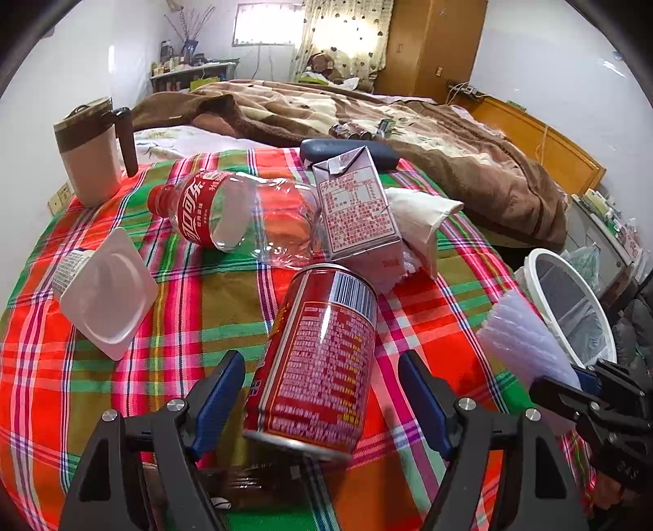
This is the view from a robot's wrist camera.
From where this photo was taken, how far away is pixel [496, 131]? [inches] 44.1 in
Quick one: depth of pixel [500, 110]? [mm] 1101 mm
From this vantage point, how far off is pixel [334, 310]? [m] 0.104 m
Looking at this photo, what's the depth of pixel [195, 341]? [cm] 13.3 cm
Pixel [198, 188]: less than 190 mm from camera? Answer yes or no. Yes
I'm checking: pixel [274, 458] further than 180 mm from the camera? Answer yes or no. No
